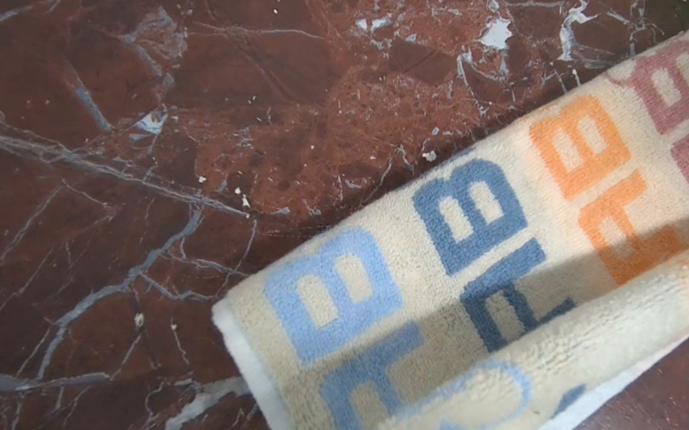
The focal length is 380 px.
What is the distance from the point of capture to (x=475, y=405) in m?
0.102

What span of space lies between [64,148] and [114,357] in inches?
3.36

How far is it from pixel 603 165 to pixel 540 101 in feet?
0.161

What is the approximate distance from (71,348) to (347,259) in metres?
0.108

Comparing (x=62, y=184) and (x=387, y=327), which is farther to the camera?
(x=62, y=184)

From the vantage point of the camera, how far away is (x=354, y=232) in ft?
0.464

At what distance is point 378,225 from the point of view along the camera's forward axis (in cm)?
14.3

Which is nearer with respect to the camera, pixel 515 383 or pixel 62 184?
pixel 515 383

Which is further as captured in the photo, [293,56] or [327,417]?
[293,56]

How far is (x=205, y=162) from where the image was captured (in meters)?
0.174

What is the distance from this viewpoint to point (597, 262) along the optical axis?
0.146 m

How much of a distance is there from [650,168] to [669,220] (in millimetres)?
23

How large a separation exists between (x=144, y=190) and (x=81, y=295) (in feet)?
0.147

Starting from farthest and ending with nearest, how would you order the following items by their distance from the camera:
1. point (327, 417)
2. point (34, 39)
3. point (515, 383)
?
point (34, 39) > point (327, 417) > point (515, 383)

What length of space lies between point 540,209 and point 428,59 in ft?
0.303

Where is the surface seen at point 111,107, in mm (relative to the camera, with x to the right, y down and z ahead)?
(-99, -42, 181)

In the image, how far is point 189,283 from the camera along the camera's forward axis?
157 millimetres

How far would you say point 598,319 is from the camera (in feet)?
0.379

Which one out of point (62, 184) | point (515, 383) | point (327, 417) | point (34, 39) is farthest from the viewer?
point (34, 39)

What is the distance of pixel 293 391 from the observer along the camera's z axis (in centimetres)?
12.8

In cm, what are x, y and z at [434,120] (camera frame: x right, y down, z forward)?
(4.5, -4.2, 18.4)

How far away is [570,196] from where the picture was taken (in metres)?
0.153

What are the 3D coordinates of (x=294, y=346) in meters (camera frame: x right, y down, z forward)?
(-0.017, 0.044, 0.131)
